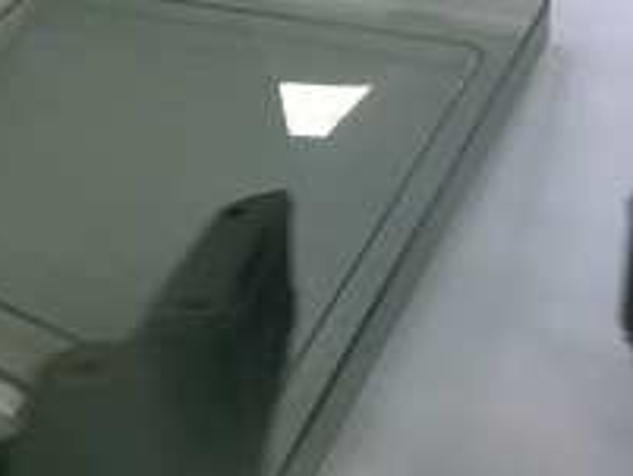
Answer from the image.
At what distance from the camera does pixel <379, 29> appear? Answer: 0.192m
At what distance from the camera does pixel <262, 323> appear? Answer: 0.083m
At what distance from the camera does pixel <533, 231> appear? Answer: 0.146m
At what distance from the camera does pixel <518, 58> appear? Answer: 0.163m
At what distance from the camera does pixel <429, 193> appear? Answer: 0.157m
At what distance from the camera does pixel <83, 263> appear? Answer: 0.180m
